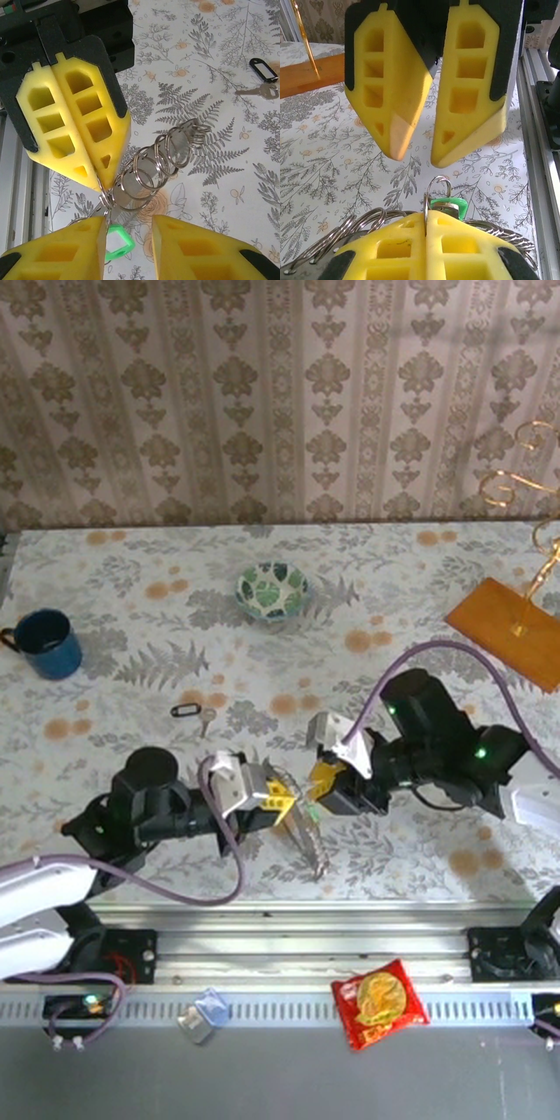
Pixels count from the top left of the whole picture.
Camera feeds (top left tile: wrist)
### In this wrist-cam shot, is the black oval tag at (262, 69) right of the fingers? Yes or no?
yes

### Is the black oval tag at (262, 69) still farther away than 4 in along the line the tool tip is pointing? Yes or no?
yes

